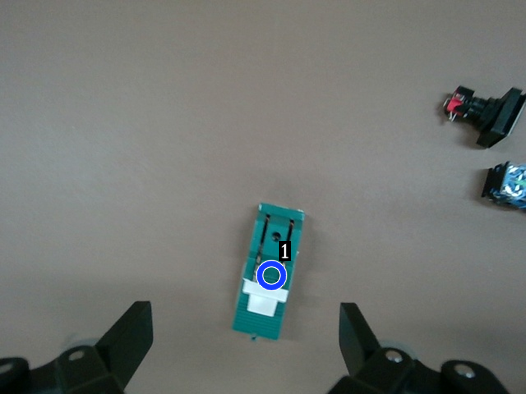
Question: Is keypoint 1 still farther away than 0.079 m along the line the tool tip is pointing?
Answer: yes

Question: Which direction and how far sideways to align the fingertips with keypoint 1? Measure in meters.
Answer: 0.015 to the right

